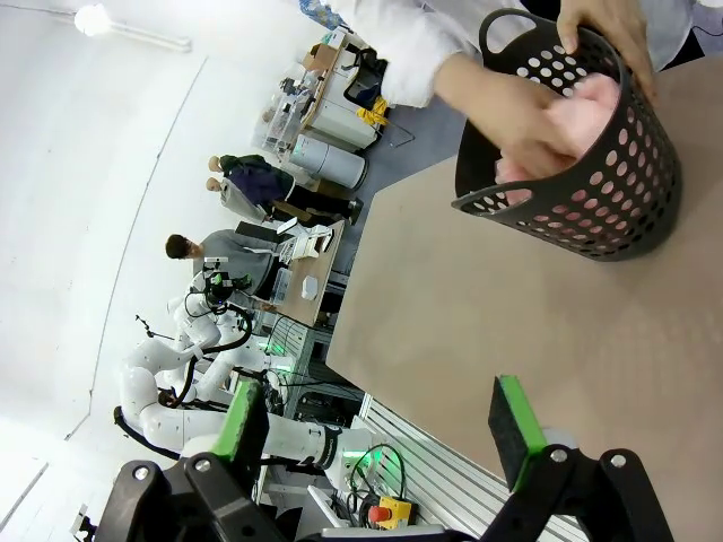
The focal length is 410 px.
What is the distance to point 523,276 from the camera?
60.2 cm

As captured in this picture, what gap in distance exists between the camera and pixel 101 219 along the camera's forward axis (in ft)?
11.88

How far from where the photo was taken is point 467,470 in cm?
75.6

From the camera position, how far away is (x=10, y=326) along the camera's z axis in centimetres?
321.2

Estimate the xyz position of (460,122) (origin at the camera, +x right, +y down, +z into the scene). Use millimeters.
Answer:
(736, -1177, 2873)

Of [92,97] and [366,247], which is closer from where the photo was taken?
[366,247]

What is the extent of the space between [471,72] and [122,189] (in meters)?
4.29

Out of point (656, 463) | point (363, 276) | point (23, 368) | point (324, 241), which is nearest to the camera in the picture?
point (656, 463)

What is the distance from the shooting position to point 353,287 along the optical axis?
1.27 metres

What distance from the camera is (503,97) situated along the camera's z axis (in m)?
0.35

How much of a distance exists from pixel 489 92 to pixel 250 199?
12.120ft

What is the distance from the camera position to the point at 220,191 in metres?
4.04

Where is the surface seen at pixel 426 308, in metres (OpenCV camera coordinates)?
(0.132, 0.064, 0.842)

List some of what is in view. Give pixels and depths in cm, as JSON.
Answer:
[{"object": "towel", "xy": [593, 101], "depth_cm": 30.8}]

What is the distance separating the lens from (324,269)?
2.16 m

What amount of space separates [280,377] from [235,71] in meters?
3.69

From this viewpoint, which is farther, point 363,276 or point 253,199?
point 253,199

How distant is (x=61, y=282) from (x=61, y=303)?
21.6 cm
